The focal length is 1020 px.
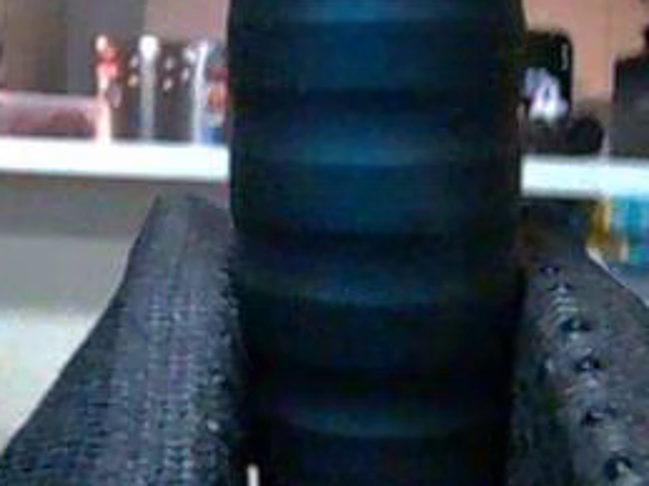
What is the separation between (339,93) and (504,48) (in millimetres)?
14

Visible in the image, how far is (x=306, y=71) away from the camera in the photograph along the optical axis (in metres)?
0.07

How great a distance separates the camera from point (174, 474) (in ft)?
0.20

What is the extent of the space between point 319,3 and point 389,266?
0.02 m

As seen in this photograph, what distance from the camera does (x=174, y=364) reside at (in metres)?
0.07

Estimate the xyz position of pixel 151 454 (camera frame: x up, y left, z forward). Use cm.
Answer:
(-1.3, 1.1, 6.3)

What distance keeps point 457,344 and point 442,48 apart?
22 millimetres

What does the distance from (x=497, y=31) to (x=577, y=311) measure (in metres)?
0.02

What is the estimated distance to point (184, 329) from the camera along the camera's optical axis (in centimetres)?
7.7

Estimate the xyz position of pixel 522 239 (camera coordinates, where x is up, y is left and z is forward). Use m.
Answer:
(0.001, -0.017, 0.086)

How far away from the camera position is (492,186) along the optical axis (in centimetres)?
7.6

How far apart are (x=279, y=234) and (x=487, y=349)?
1.8 centimetres

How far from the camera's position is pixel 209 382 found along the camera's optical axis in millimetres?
71

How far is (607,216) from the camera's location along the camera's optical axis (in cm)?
111.0

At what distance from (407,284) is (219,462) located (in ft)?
0.06

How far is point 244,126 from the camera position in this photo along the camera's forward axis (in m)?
0.08

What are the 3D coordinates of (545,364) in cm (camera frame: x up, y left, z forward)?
(-0.9, -1.7, 7.8)

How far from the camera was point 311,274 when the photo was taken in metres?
0.07
